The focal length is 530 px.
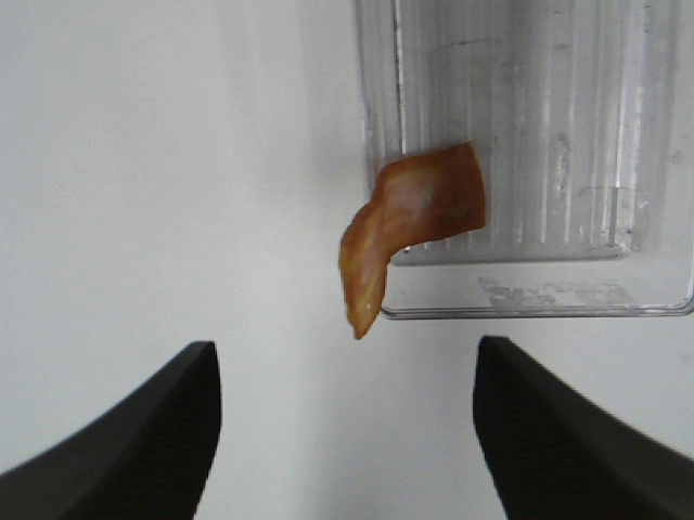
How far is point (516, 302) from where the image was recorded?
0.904 feet

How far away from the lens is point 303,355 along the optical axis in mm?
290

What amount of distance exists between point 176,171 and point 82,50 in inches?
2.71

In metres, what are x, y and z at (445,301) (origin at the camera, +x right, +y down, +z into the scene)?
(0.052, 0.034, 0.277)

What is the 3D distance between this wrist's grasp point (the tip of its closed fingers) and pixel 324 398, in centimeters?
18.5

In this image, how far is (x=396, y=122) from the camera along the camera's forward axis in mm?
254

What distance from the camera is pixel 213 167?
0.265 meters

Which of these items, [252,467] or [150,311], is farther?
[252,467]

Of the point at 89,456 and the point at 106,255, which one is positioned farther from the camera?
the point at 106,255

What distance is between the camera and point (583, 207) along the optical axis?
0.851 ft

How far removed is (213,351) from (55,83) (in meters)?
0.206

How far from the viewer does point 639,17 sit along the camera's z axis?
0.774 feet

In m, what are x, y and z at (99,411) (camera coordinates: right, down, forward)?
(-0.139, 0.099, 0.305)

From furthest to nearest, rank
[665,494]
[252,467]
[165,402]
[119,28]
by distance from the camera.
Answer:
[252,467] → [119,28] → [165,402] → [665,494]

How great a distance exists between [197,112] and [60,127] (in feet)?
0.225

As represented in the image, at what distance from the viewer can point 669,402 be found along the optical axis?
11.25 inches

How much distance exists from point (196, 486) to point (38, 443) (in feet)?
0.874

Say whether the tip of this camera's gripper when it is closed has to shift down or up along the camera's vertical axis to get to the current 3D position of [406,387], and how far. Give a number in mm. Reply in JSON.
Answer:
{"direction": "down", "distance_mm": 50}

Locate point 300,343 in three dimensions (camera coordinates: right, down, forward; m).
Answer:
(-0.024, 0.058, 0.288)

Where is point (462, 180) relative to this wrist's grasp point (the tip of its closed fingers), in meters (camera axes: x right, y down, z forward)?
(0.056, -0.058, 0.134)

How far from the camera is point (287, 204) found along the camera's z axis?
10.53 inches

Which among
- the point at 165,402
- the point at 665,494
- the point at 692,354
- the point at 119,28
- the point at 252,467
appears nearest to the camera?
the point at 665,494

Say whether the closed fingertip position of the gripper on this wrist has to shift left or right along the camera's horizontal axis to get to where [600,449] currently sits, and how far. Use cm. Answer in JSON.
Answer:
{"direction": "right", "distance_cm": 3.5}

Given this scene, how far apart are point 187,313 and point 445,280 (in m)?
0.137

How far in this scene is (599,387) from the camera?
0.937 feet

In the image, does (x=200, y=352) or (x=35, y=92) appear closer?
(x=200, y=352)

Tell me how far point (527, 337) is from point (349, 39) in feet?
0.570
